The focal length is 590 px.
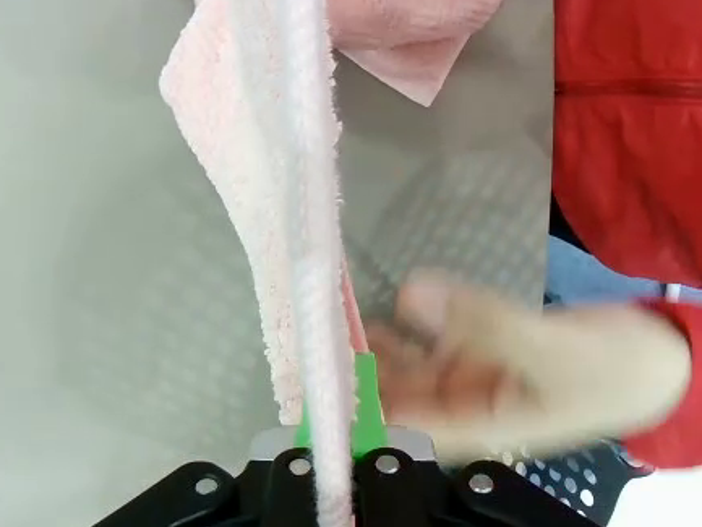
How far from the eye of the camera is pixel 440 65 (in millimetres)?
461

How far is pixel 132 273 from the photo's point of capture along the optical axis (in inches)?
17.53

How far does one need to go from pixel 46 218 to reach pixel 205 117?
0.525 ft

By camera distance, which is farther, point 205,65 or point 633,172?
point 633,172

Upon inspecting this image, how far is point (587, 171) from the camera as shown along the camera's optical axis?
19.91 inches

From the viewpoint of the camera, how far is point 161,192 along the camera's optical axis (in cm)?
43.6

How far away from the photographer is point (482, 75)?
0.49m

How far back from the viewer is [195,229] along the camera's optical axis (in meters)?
0.45

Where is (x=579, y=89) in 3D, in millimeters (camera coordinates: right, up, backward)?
(206, 153, -483)

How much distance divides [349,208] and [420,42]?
14.7cm

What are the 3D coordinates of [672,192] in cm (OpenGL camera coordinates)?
(24.9, 5.3, -40.5)

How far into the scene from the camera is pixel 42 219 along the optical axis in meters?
0.41

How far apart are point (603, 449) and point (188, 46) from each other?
39.6 centimetres

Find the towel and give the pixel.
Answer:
[302, 167]

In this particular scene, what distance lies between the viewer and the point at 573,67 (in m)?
0.48

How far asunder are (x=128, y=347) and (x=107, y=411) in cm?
6.5

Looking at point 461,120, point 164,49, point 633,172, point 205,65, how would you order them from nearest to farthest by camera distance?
point 205,65 < point 164,49 < point 633,172 < point 461,120

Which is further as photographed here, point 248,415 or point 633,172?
point 248,415
